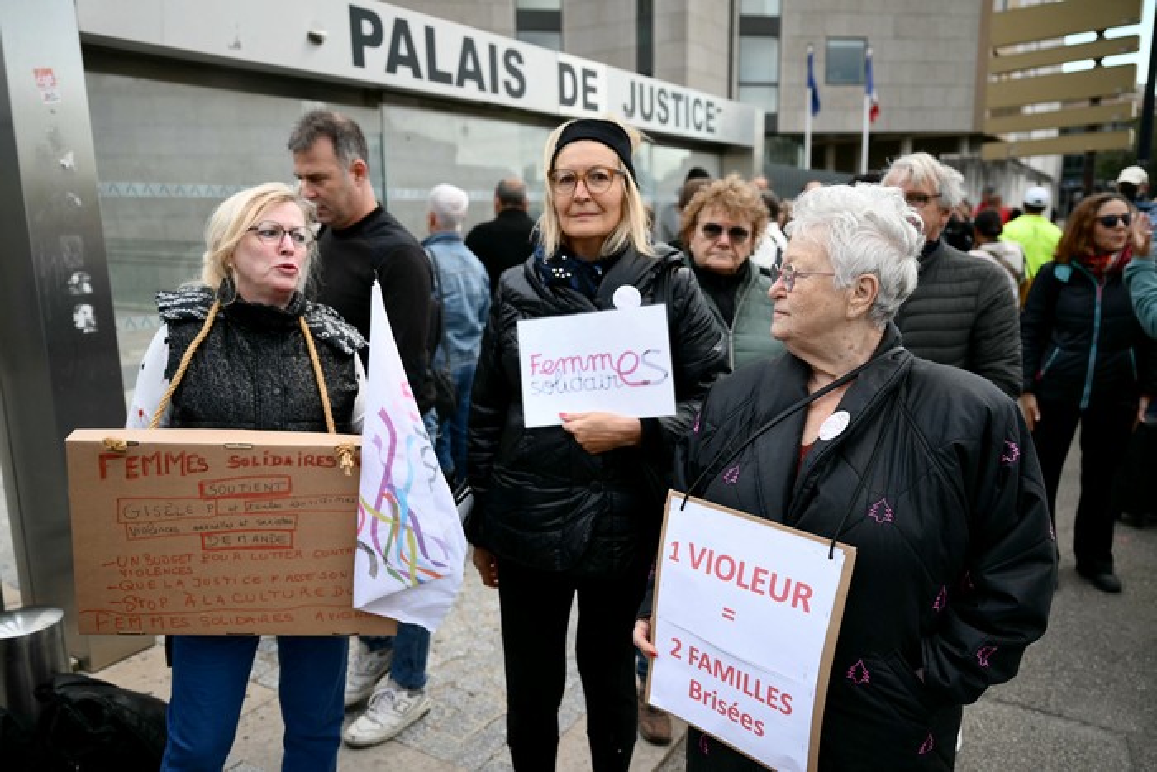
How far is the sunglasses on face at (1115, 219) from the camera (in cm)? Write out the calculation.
Endpoints: (1097, 221), (1130, 220)
True size ≈ 16.7 cm
Apparent size = sqrt((1130 - 1097)^2 + (221 - 220)^2) = 33 px
Focal length ≈ 800 px
Depth = focal length * true size / apparent size = 800 * 16.7 / 33 = 404.8 cm
